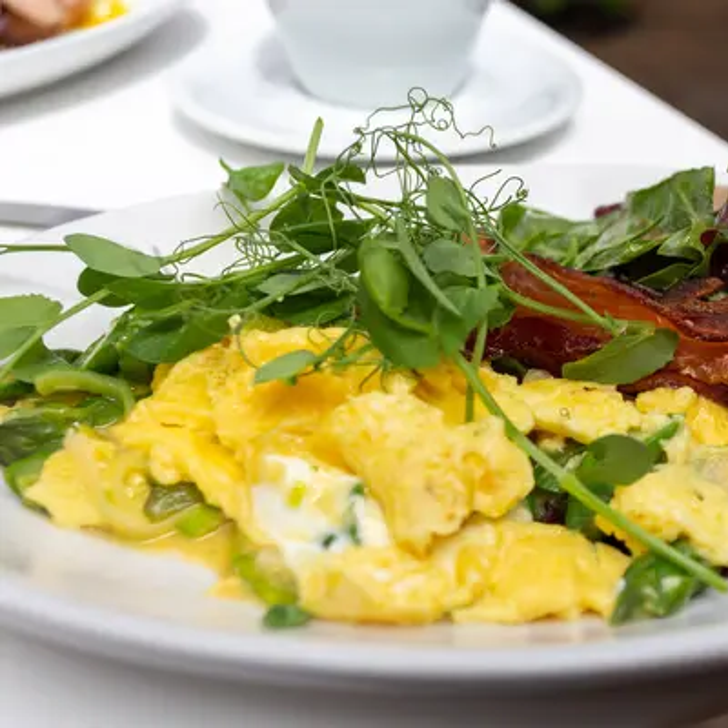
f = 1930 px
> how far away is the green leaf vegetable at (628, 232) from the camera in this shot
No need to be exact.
Close to 52 cm.
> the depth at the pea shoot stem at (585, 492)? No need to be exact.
Depth: 40 cm.
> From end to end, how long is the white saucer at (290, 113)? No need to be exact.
Around 14 cm long.
